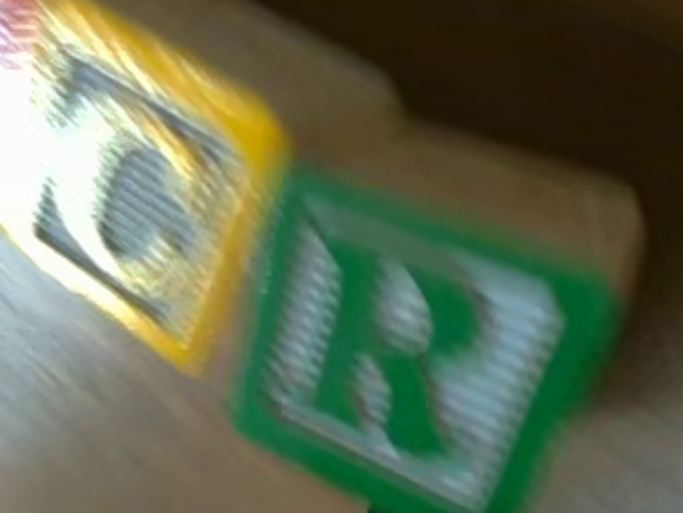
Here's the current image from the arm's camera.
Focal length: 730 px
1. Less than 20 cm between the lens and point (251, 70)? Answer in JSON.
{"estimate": true}
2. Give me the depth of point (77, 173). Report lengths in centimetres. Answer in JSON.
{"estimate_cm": 7.4}
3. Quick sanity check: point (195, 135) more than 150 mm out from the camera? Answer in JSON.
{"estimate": false}
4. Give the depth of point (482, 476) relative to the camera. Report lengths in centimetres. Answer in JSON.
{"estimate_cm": 6.4}
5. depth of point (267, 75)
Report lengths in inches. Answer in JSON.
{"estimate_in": 3.7}
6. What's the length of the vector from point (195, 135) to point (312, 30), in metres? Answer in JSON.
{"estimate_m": 0.031}
